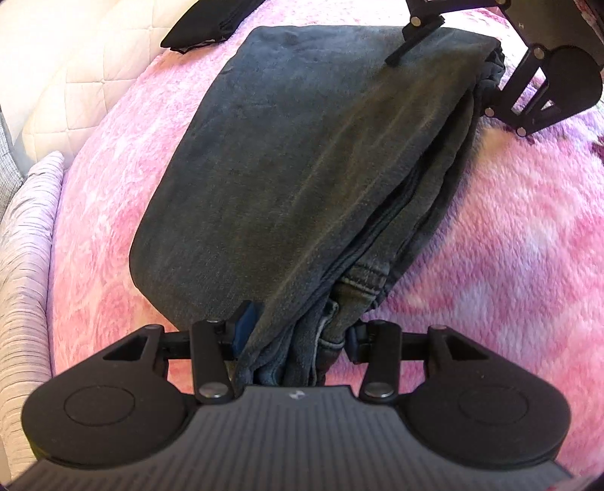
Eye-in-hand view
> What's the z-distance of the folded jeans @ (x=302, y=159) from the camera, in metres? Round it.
It's 0.20 m away.
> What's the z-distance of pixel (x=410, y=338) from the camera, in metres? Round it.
It's 0.10 m away.
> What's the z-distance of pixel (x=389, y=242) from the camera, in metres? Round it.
It's 0.14 m away.
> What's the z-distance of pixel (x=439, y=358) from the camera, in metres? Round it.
It's 0.07 m away.
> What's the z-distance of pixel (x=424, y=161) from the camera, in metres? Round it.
It's 0.15 m away.
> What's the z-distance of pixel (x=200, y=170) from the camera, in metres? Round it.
It's 0.24 m away.
